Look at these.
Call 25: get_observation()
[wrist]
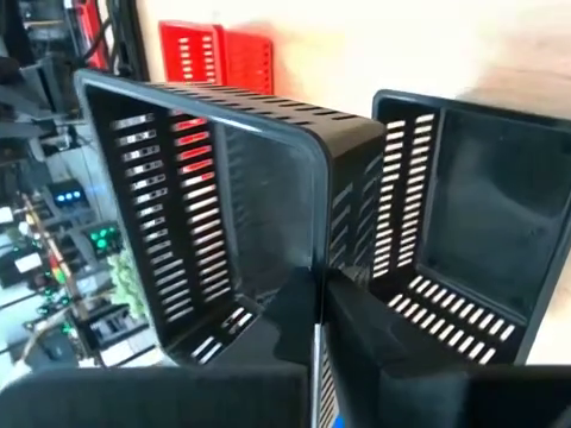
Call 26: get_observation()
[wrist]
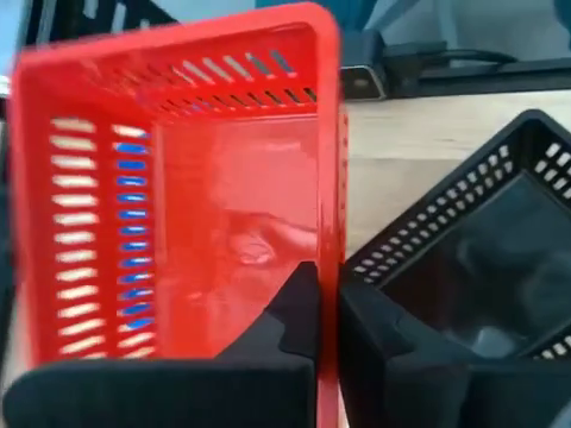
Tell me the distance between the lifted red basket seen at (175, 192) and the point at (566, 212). 21.2 cm
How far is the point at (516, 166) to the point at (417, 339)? 19.3 cm
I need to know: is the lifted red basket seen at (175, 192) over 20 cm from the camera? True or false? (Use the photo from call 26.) False
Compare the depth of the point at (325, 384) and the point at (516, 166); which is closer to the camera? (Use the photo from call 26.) The point at (325, 384)
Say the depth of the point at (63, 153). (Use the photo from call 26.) 13.7 cm
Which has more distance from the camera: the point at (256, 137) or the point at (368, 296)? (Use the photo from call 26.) The point at (256, 137)
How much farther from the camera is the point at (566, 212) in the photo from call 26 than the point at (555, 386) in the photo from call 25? 17.9 cm
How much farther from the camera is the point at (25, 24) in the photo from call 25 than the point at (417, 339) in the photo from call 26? 26.7 cm
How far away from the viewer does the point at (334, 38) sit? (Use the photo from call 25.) 28.9 cm
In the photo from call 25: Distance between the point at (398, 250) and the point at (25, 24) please 36.2 cm
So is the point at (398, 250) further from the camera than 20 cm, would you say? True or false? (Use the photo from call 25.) True
